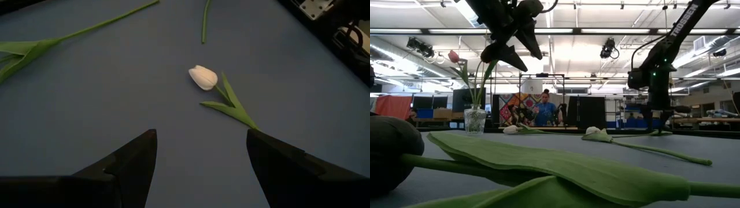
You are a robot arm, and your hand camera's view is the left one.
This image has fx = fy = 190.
Where's the white tulip at pixel column 203, row 78 relative to the claw, left or right? Reply in plain English. Answer: For the white tulip at pixel column 203, row 78, it's right.
How far in the gripper's pointing direction does the white tulip at pixel column 203, row 78 lie beyond the fingertips in cm? Reply in plain English. Answer: It's 20.1 centimetres.
